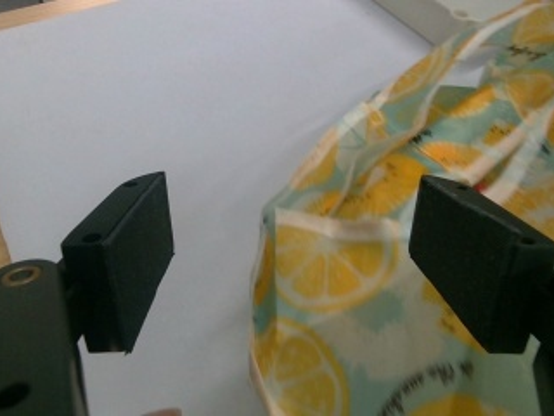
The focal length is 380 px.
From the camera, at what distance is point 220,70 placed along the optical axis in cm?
31.2

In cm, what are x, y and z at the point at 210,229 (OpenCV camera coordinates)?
(-4.1, 1.3, 23.1)

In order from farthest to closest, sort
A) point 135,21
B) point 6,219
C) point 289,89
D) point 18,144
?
1. point 135,21
2. point 289,89
3. point 18,144
4. point 6,219

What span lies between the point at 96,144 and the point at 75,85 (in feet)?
0.220

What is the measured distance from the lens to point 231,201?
24.3 centimetres

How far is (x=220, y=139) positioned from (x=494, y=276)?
222 mm

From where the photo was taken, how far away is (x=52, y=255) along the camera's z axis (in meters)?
0.212

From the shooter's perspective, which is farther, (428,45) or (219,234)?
(428,45)

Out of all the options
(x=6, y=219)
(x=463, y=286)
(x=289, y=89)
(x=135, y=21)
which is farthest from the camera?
(x=135, y=21)

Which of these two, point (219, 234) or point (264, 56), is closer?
point (219, 234)

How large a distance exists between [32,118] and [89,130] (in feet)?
0.145

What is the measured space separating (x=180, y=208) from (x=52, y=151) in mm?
102

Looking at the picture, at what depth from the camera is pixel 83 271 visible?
0.073m

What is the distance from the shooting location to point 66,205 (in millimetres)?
231

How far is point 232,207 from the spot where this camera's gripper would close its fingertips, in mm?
132

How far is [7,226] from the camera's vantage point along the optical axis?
8.64 inches

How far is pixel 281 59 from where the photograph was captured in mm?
327

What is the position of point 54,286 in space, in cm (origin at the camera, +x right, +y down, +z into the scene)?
(-4.1, 1.4, 6.7)

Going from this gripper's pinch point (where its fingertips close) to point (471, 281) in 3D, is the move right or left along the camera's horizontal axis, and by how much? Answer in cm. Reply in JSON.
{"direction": "right", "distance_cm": 3.5}

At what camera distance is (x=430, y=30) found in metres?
0.351

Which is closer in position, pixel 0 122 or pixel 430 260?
pixel 430 260

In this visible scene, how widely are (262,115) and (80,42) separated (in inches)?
6.92

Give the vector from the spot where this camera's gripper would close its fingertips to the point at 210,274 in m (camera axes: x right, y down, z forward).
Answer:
(-0.045, 0.031, 0.101)

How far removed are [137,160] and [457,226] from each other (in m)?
0.220

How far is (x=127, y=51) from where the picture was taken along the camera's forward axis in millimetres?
316

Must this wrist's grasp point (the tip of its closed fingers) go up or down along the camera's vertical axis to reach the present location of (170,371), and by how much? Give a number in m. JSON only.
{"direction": "down", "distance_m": 0.074}

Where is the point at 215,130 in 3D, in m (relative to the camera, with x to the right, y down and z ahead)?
(-0.045, -0.057, 0.275)
